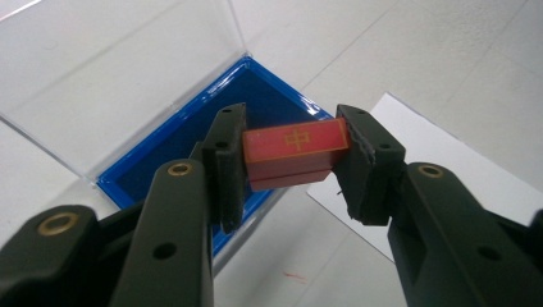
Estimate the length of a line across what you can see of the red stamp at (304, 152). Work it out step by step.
Physical size ≈ 3.0 cm
Opposite edges: (244, 161), (348, 146)
Size in the image = √((348 - 244)² + (161 - 146)²) = 105 px
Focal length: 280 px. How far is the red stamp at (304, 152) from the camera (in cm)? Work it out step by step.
Depth = focal length · physical size / size in the image = 280 · 3.0 / 105 = 8.0 cm
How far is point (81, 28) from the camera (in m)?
0.228
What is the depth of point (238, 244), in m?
0.167
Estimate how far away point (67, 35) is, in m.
0.224
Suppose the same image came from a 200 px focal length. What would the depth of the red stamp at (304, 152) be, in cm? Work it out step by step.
Depth = focal length · physical size / size in the image = 200 · 3.0 / 105 = 5.7 cm
